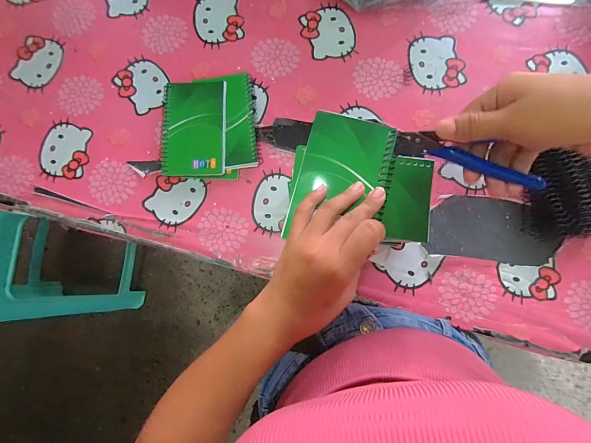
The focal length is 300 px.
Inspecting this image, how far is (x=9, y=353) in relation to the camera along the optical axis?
1.105 m

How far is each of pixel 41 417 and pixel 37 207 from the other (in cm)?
123.6

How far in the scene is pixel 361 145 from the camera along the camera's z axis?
289 mm

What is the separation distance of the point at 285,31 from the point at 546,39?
35.6cm

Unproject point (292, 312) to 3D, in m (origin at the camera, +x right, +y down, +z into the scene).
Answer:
(-0.002, 0.071, 0.237)

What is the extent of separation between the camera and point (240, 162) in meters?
0.405

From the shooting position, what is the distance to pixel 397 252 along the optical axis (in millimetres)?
383

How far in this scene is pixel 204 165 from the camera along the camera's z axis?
40.0cm

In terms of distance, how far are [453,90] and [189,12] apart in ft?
1.302

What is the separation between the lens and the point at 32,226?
1082 mm

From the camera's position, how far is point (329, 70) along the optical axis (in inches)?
16.69

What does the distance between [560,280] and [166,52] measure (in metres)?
0.609

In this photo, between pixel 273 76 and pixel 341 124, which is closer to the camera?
pixel 341 124

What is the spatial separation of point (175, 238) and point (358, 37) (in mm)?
378

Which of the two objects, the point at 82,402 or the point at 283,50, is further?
the point at 82,402

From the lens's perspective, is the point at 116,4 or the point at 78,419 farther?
the point at 78,419

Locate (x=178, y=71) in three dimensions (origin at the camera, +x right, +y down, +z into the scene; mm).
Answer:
(-168, -216, 435)

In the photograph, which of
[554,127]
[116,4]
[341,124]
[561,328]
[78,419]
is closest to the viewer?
[554,127]

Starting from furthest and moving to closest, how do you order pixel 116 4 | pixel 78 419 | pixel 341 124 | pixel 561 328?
pixel 78 419
pixel 116 4
pixel 561 328
pixel 341 124

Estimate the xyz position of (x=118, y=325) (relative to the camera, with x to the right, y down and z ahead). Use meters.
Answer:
(-0.747, 0.440, 1.276)

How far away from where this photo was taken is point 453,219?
38.7 cm

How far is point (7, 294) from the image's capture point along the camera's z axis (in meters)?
0.737

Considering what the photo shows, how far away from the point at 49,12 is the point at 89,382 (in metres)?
1.360
